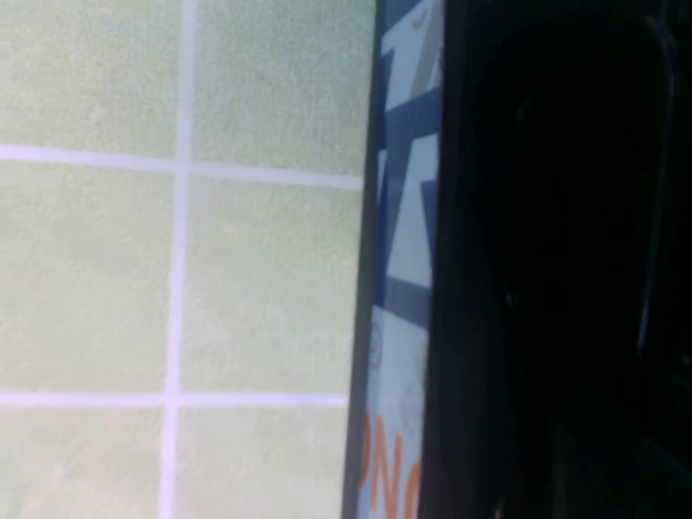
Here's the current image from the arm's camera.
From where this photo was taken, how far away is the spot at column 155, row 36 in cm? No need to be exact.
14 cm.
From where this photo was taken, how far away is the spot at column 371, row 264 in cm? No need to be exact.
14 cm.
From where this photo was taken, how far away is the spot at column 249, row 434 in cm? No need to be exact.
15 cm.
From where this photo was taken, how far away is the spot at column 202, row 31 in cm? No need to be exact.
14 cm.
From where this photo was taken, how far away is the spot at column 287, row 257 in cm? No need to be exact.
15 cm.
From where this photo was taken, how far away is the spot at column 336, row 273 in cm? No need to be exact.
15 cm.
